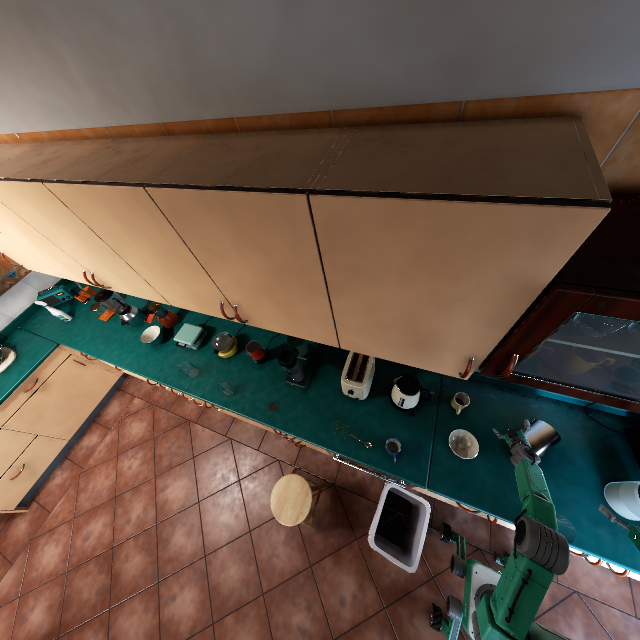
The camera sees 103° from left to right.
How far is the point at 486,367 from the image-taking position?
31.37 inches

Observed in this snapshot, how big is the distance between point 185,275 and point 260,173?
0.620 meters

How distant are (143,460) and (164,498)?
457 mm

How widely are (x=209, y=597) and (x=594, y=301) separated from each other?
109.69 inches

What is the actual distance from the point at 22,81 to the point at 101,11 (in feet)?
1.976

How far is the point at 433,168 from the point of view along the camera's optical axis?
50.8cm

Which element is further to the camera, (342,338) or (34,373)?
(34,373)

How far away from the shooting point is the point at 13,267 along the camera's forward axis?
7.913ft

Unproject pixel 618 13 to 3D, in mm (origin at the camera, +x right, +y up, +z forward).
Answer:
(502, 515, 424)

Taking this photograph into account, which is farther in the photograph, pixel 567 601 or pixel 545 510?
pixel 567 601

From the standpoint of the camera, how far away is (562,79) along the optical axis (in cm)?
50.1

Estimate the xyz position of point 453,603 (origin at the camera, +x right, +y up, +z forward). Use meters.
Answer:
(0.741, -1.575, 1.401)

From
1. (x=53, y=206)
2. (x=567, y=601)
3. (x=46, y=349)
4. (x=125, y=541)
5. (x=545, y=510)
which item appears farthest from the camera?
(x=46, y=349)

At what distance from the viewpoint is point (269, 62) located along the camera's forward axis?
64.3cm

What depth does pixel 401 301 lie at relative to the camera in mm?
705

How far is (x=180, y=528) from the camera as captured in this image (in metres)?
2.094

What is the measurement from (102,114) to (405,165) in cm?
116.8

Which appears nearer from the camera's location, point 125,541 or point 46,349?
point 125,541

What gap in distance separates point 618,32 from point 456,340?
2.154ft

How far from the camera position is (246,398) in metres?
1.694

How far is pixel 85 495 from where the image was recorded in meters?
2.364

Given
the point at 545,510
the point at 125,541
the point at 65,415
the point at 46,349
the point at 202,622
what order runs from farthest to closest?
the point at 65,415, the point at 46,349, the point at 125,541, the point at 202,622, the point at 545,510

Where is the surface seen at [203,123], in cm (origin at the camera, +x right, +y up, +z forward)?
(-38.5, 65.0, 83.5)
